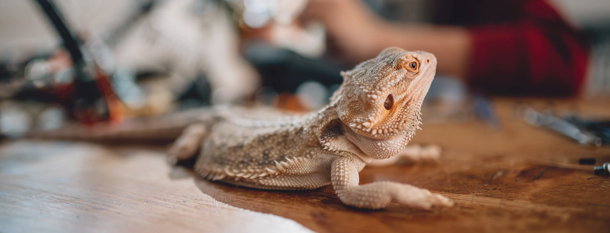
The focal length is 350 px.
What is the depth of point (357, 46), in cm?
55.5
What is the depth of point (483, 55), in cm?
51.6
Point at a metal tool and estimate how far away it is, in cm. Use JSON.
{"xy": [560, 126], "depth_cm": 39.1}
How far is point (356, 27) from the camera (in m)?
0.556
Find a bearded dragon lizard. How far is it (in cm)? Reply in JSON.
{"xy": [309, 135], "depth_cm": 23.9}
